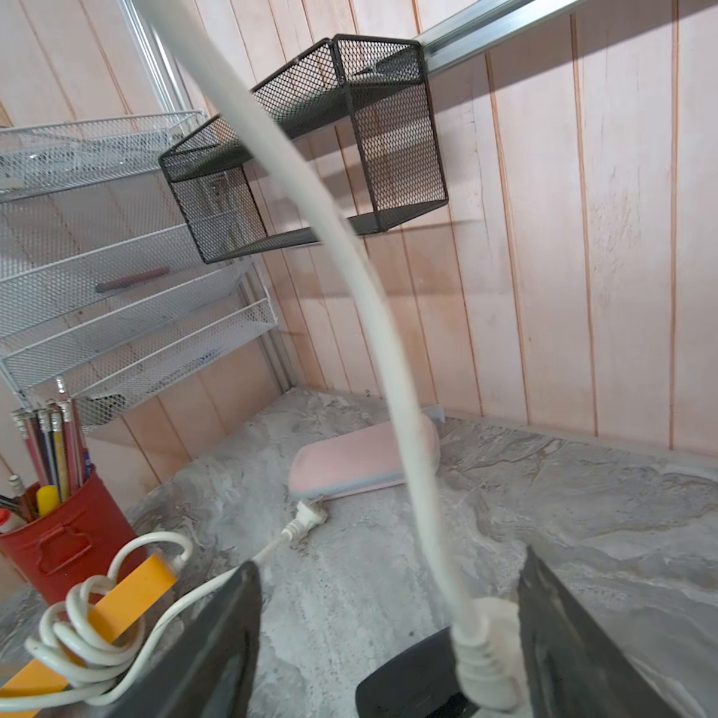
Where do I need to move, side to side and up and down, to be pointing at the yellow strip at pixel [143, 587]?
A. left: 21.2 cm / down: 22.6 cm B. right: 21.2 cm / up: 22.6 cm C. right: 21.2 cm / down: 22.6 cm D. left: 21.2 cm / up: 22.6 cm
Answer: A
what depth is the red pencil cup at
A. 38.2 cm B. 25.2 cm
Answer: A
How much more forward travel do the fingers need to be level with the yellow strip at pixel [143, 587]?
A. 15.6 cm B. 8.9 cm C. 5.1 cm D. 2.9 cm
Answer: A
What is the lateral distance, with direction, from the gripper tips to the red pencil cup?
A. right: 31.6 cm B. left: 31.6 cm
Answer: B
